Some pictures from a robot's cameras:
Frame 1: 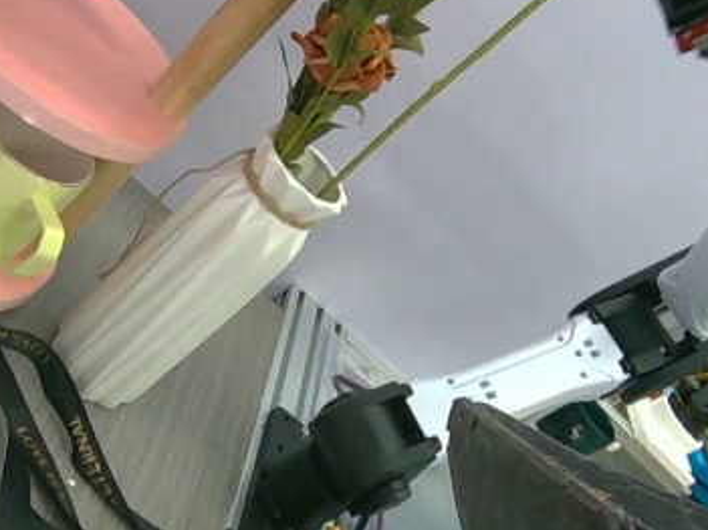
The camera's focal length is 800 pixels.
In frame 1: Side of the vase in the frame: left.
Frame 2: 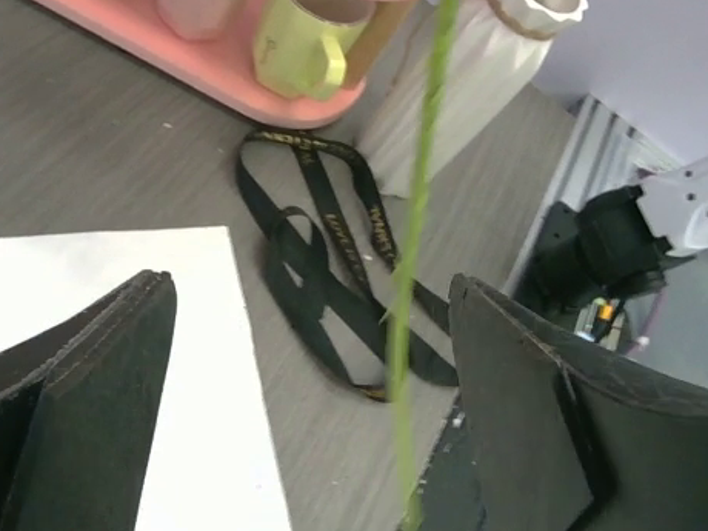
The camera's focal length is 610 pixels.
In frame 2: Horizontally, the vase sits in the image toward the right.
